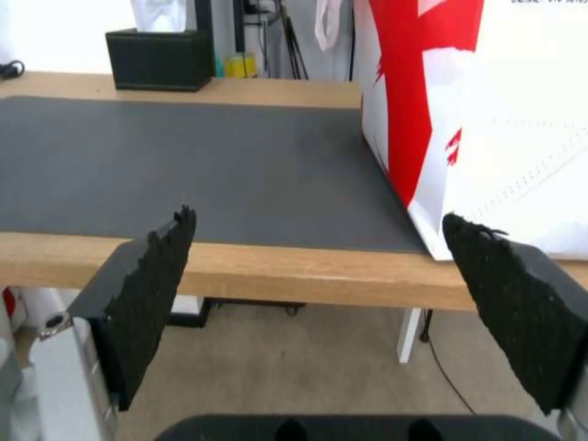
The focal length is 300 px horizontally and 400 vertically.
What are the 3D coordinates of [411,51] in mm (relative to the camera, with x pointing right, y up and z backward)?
(93, 102, -233)

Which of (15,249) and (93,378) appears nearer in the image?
(93,378)

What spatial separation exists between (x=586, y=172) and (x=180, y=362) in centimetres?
126.5

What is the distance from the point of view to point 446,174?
0.739 ft

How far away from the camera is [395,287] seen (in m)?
0.246

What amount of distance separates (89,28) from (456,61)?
38.46 inches

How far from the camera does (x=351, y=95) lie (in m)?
0.705

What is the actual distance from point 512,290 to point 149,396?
1.258 m

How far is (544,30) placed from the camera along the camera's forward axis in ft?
0.618

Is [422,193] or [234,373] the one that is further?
[234,373]

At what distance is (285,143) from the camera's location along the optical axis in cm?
47.1

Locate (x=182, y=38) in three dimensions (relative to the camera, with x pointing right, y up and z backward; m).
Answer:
(-0.253, 0.313, -0.666)

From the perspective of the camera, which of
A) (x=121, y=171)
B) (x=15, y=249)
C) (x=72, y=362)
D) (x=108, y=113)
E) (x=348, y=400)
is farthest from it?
(x=348, y=400)

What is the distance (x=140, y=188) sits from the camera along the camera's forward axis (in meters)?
0.366

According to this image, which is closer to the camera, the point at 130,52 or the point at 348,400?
the point at 130,52

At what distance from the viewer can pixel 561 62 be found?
0.638ft

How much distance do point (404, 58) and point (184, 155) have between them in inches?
12.54

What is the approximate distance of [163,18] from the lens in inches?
27.55

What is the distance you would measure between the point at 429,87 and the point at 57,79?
0.893 m

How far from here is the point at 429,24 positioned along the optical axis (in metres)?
0.212

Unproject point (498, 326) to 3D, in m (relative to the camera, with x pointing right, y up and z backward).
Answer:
(0.067, -0.026, -0.096)

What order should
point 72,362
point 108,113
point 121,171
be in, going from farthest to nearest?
point 108,113 → point 121,171 → point 72,362

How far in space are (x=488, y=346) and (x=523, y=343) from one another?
1.460 metres
